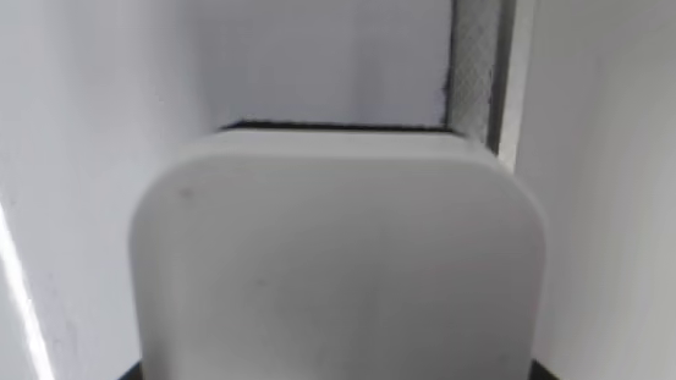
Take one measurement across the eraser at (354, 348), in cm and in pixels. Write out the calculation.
Actual size ≈ 6.0 cm
Edge pixels: (142, 348), (531, 348)
Size in the image = 531 − 142 = 389 px
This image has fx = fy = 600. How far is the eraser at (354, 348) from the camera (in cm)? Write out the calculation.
Depth = focal length × actual size / size in the image = 600 × 6.0 / 389 = 9.3 cm
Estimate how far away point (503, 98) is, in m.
0.156
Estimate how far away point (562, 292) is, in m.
0.183
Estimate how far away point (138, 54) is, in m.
0.155
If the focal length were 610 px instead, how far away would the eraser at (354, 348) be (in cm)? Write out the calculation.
Depth = focal length × actual size / size in the image = 610 × 6.0 / 389 = 9.4 cm
